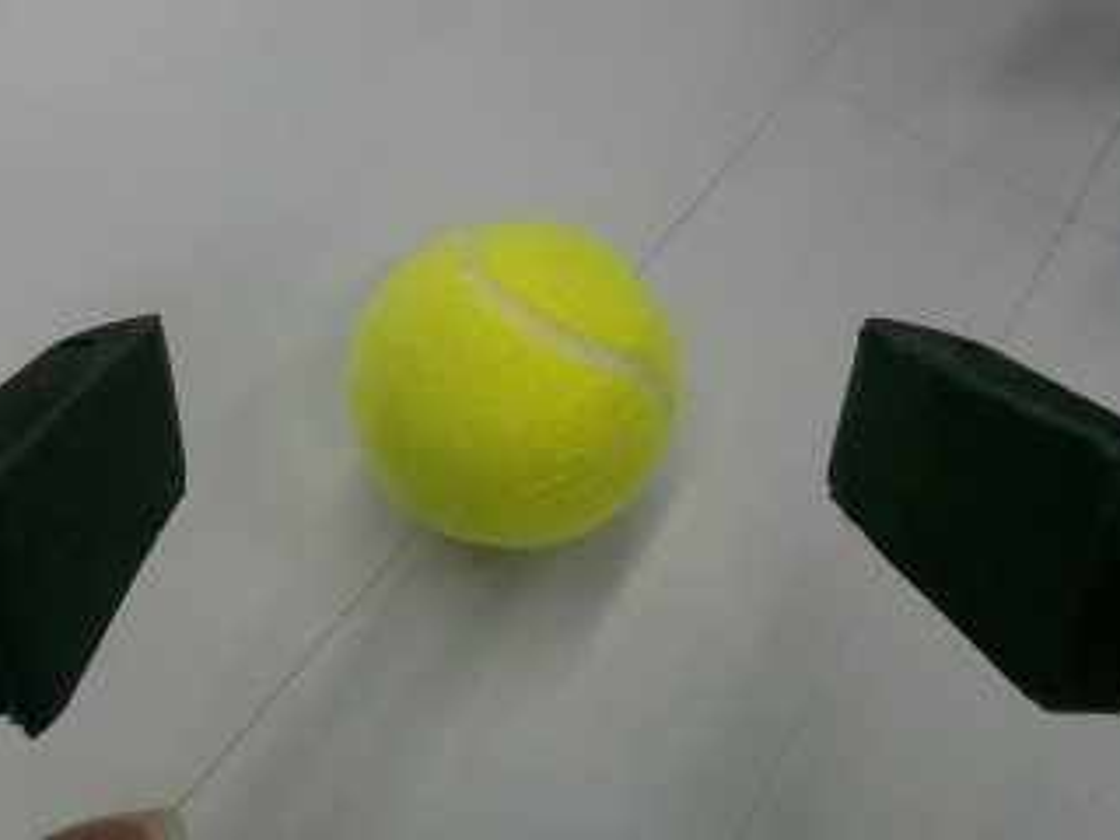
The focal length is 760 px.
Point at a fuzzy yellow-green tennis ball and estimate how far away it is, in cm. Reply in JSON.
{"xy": [512, 358], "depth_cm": 12.7}
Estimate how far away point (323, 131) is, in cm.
23.1
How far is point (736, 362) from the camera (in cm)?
20.3
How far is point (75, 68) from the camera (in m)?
0.24
